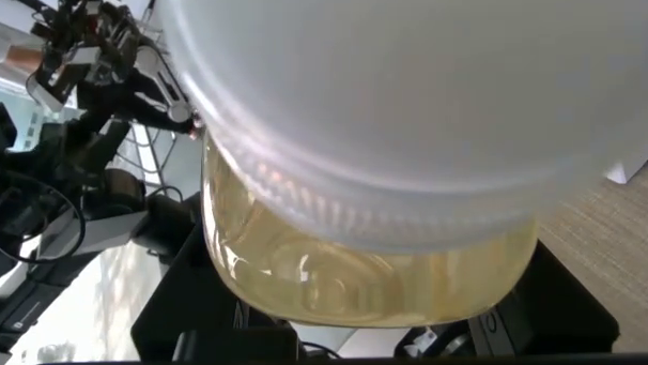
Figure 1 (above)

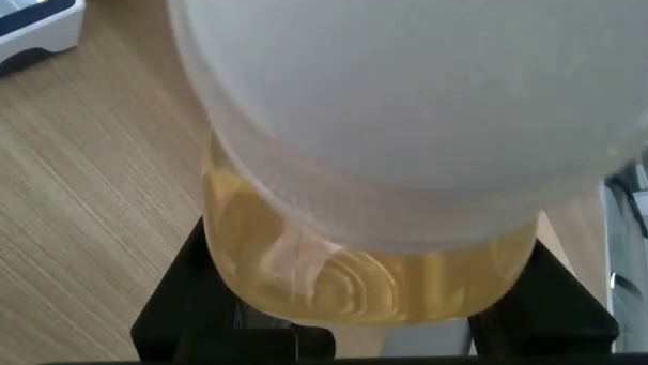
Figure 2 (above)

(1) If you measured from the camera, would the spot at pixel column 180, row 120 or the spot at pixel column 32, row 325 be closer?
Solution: The spot at pixel column 32, row 325
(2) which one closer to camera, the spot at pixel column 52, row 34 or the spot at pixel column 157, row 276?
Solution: The spot at pixel column 52, row 34
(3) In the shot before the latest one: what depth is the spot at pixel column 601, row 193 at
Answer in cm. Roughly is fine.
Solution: 27cm
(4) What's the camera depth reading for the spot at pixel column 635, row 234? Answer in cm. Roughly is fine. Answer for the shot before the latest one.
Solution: 25cm
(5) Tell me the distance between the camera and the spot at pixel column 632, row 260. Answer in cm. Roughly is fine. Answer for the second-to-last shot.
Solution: 25cm
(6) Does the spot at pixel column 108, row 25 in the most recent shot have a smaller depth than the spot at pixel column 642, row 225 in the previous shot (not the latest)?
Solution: No
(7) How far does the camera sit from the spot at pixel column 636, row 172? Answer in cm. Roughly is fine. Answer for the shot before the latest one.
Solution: 26cm
